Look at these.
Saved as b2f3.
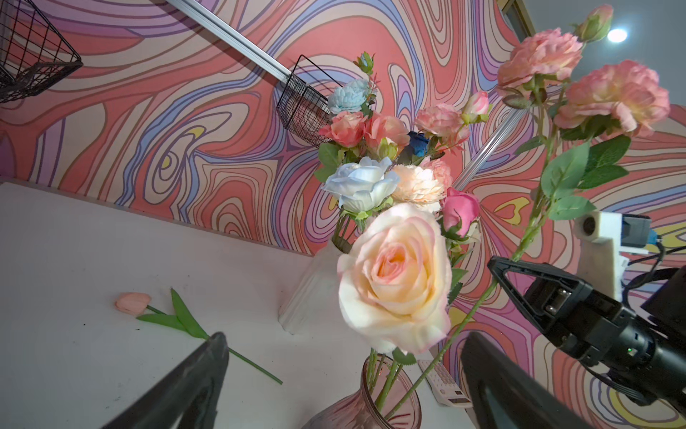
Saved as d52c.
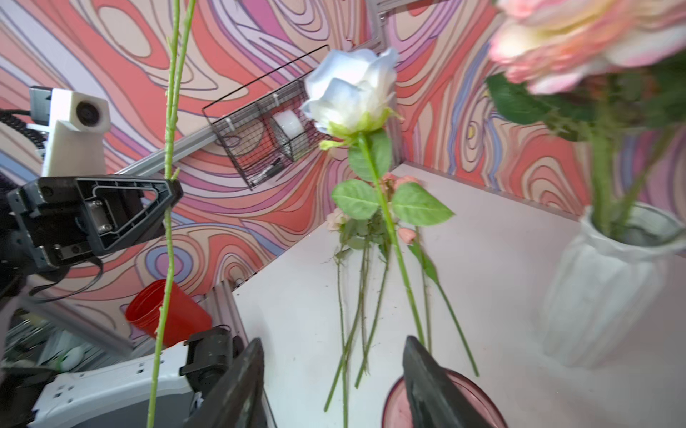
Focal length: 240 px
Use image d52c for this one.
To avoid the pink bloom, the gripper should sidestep left.
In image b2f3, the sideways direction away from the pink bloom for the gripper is left.
